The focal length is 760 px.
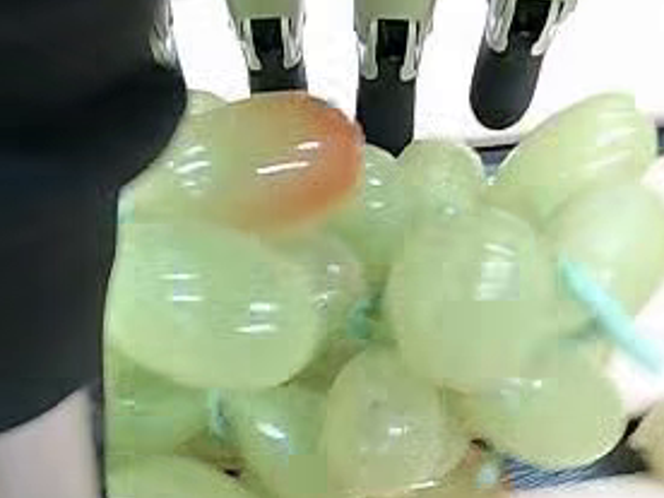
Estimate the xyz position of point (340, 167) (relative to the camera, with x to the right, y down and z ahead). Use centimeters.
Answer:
(0.1, -1.3, 12.6)

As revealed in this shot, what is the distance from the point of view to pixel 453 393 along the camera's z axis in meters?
0.126

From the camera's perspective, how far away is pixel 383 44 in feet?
0.482

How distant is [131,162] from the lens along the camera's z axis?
0.183ft

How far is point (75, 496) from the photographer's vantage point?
0.222 ft

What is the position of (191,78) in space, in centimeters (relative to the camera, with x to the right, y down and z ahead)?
(-3.9, -4.6, 21.4)

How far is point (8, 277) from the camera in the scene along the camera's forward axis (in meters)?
0.053

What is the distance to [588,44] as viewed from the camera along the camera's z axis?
221 millimetres

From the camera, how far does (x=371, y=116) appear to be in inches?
6.47

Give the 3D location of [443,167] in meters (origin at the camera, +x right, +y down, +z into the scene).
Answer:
(0.021, -0.015, 0.147)

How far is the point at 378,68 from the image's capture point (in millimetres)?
152

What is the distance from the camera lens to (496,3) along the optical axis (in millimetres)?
140
